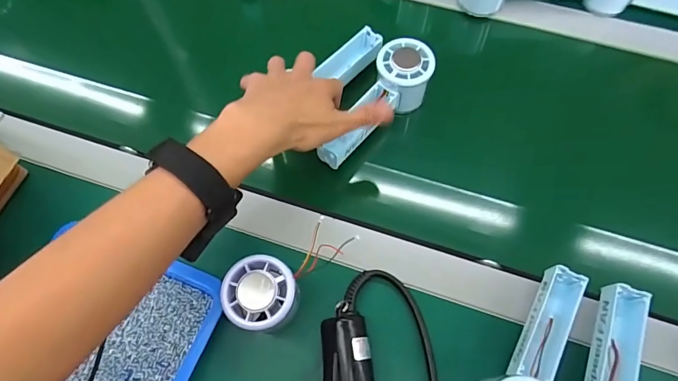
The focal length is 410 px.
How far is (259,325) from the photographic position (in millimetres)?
316

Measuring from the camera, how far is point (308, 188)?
18.83 inches

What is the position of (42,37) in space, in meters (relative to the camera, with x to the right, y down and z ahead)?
(-0.510, -0.263, 0.714)

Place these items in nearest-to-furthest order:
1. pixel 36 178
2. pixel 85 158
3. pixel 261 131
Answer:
pixel 261 131 < pixel 36 178 < pixel 85 158

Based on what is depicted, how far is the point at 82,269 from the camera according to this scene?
233 millimetres

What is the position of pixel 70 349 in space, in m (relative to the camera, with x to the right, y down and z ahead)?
(-0.149, 0.089, 0.231)

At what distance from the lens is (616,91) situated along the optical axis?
3.600 feet

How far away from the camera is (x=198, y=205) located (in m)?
0.275

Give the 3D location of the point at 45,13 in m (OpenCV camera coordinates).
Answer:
(-0.491, -0.297, 0.695)

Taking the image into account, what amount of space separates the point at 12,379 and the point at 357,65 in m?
0.384

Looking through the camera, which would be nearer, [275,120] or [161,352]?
[275,120]

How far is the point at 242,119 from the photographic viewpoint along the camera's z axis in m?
0.306

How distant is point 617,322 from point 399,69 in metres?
0.298

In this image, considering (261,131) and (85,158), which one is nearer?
(261,131)

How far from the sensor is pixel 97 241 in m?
0.244

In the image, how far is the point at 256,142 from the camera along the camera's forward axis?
296mm

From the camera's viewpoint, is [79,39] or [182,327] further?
[79,39]

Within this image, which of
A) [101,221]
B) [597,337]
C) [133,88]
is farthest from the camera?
[133,88]

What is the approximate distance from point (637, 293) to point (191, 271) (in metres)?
0.379

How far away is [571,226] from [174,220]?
1.266 meters

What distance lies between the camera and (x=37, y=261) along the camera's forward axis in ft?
0.766

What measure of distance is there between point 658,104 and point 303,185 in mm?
1041

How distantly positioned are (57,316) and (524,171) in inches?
49.76
